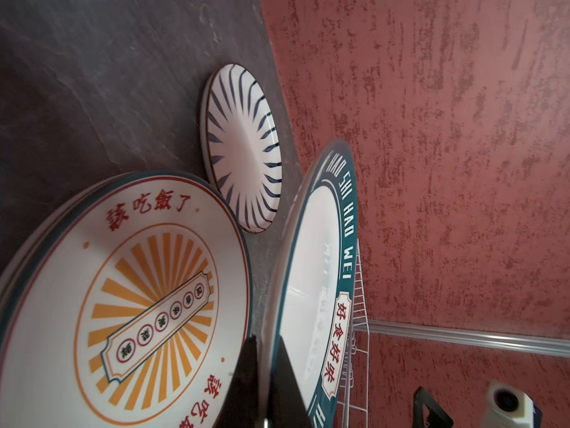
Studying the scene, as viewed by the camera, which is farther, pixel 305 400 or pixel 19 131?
pixel 305 400

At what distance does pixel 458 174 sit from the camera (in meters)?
0.554

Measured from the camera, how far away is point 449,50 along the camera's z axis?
0.430 metres

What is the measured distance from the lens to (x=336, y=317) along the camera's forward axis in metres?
0.213

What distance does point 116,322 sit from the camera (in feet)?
0.447

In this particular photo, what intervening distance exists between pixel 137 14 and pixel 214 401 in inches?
12.06

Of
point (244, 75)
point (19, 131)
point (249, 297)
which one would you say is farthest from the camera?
point (244, 75)

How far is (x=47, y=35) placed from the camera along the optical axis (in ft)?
0.407

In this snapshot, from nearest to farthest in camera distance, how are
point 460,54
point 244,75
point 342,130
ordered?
1. point 244,75
2. point 460,54
3. point 342,130

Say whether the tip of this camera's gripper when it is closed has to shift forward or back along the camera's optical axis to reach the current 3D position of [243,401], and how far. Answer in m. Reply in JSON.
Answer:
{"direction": "back", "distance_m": 0.030}

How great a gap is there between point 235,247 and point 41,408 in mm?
163

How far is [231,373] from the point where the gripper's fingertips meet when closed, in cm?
16.3

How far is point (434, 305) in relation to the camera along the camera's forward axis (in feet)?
2.784

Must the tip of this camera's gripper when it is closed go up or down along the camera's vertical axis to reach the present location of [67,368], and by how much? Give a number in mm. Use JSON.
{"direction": "down", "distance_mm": 22}

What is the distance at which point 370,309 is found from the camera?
3.123ft

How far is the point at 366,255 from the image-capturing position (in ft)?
2.549

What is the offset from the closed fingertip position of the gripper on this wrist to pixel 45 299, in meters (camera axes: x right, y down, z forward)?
(-0.099, -0.014, 0.005)

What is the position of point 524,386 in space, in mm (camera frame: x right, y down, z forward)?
(698, 476, 784)

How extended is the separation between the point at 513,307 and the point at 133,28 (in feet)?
3.449

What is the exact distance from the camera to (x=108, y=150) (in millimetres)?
154

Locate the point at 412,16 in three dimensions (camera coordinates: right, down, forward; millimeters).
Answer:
(205, -301, 413)

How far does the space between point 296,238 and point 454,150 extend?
1.872ft

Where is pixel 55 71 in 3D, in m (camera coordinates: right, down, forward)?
(-0.134, -0.077, 0.127)

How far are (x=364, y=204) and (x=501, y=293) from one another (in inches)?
18.65

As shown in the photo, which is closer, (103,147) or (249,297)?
(103,147)

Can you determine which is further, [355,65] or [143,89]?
[355,65]

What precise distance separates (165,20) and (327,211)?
8.56 inches
